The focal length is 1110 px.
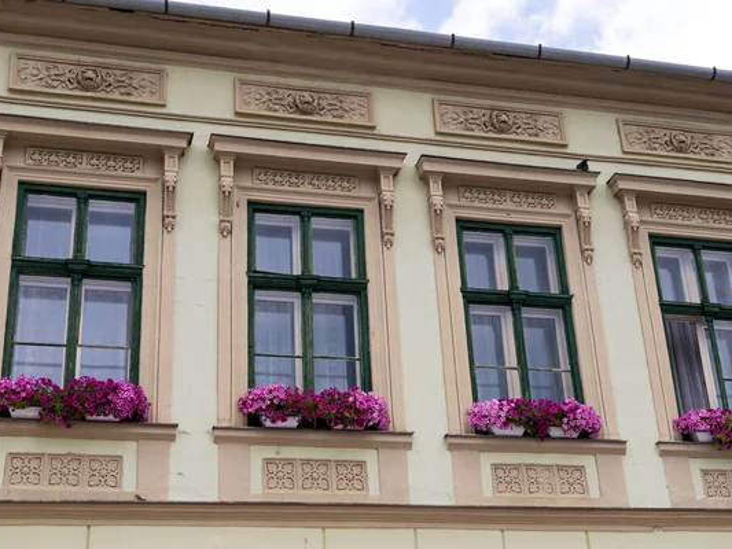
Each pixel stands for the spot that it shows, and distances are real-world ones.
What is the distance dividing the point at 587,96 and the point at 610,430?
382cm

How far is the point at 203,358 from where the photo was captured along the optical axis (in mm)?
9817

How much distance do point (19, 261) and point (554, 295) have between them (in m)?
5.09

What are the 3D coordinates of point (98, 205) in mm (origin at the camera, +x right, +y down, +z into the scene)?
(-2491, -645, 10349)

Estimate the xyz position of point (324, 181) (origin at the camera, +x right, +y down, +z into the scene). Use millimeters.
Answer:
(-406, -914, 10957)

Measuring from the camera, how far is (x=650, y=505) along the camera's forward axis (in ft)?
33.7

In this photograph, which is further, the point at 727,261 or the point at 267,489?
the point at 727,261

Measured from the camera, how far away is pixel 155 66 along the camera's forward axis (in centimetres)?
1097

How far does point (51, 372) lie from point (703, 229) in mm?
6815

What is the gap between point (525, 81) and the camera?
1198 cm

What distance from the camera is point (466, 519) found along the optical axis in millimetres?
9735

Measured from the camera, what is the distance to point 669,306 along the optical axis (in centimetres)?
1133

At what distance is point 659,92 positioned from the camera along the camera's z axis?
40.3 feet

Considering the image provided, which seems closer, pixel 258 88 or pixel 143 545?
pixel 143 545

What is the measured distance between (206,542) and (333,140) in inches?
166

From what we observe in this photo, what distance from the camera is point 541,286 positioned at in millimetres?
11236

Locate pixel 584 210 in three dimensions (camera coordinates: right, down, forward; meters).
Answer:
(2.24, -0.66, 11.39)

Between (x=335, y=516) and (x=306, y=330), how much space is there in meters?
1.78

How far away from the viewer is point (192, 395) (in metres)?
9.65

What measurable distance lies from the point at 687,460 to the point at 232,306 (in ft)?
14.9

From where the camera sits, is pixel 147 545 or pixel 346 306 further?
pixel 346 306
